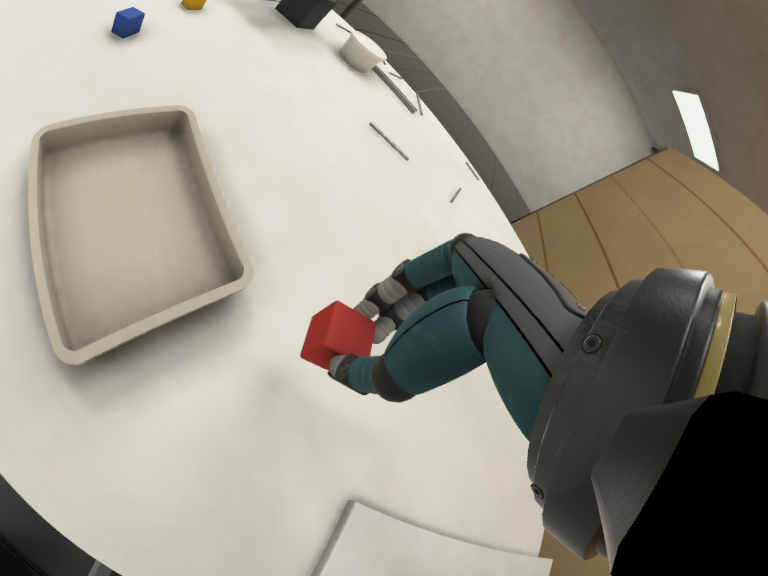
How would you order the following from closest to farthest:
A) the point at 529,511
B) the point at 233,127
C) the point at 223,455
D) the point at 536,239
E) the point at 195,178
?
the point at 223,455 < the point at 195,178 < the point at 233,127 < the point at 529,511 < the point at 536,239

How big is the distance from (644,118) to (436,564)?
7366 millimetres

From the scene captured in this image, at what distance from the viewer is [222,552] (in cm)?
11.2

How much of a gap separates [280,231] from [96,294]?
15.8 cm

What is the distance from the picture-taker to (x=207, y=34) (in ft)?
0.760

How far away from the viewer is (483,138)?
5458 mm

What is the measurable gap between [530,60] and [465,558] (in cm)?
676.5

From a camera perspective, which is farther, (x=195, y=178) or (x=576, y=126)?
(x=576, y=126)

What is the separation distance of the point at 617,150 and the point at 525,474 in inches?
275.66

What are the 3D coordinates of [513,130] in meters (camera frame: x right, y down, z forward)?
(2.743, -3.336, 5.171)

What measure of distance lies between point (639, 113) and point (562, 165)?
229.8 centimetres

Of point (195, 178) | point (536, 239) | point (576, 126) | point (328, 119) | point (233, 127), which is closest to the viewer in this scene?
point (195, 178)

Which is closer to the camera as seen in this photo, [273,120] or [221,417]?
[221,417]

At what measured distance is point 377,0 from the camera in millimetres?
4122

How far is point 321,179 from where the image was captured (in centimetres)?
29.8

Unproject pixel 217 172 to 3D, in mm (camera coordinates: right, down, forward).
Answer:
(-142, -98, 208)

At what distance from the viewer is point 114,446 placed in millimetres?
98

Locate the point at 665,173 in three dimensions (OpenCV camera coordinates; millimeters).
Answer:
(2262, -920, 1443)

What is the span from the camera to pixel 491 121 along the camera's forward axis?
5.234 metres

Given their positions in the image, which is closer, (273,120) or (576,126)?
(273,120)

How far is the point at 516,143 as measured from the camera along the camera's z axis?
532.5 cm

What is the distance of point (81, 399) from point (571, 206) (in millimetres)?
2906

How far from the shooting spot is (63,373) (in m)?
0.089
